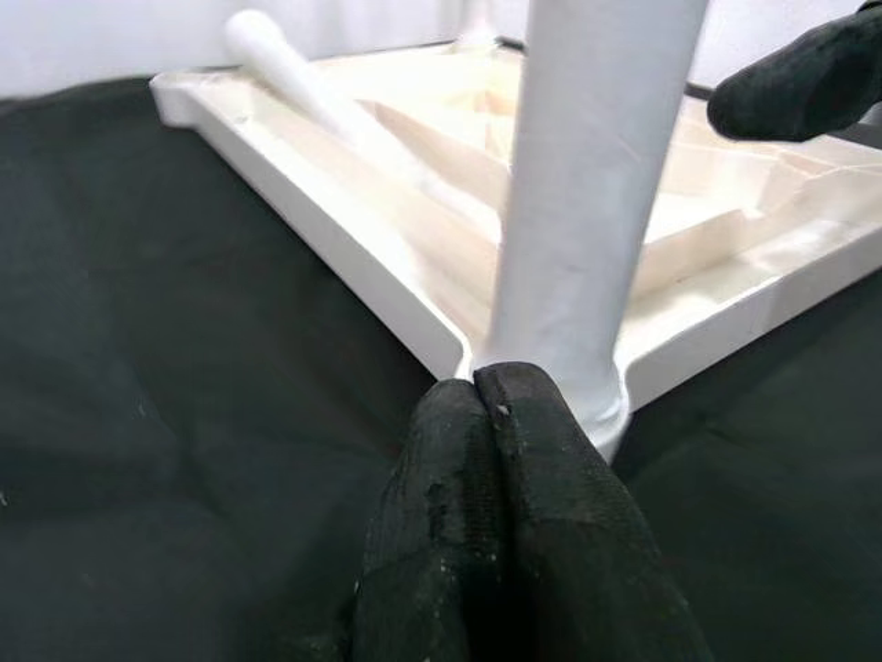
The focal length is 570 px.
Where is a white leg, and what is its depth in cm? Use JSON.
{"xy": [608, 61], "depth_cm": 10.3}
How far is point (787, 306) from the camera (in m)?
0.234
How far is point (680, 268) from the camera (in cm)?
26.8
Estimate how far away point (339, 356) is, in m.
0.221
